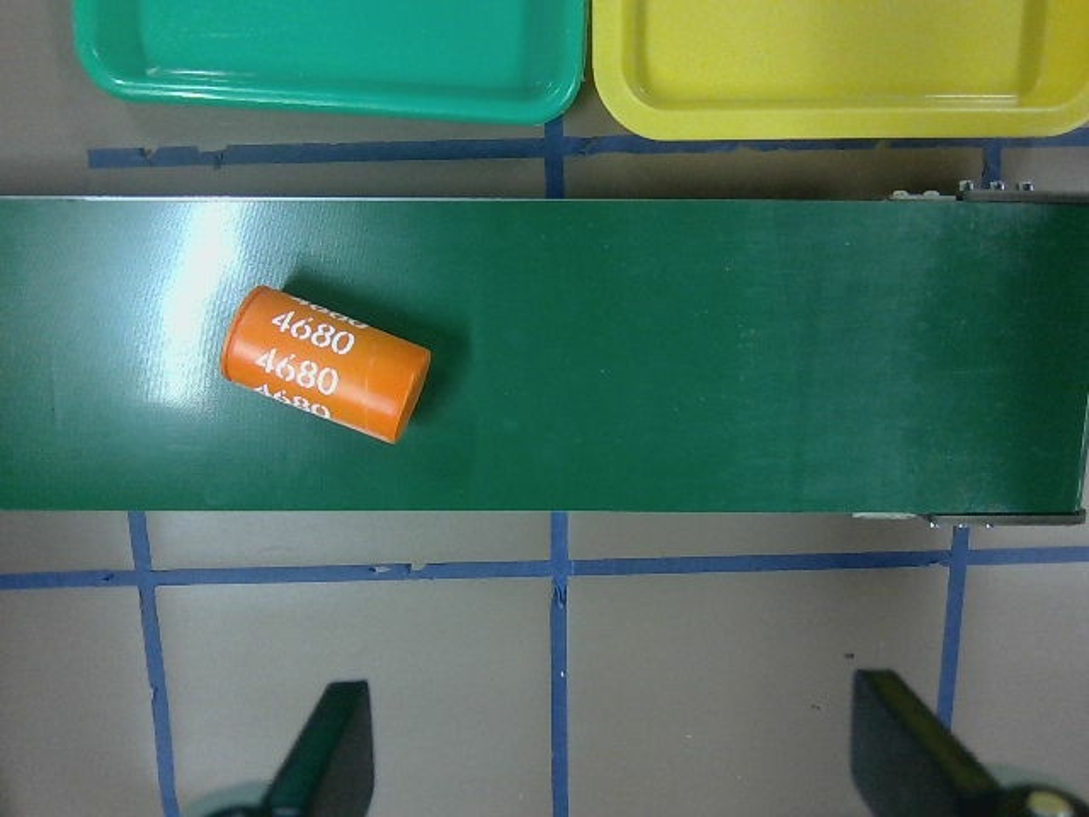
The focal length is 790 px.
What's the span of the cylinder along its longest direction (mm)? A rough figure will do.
87 mm
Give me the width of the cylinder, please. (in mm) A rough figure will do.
46 mm
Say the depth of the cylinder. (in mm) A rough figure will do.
345 mm
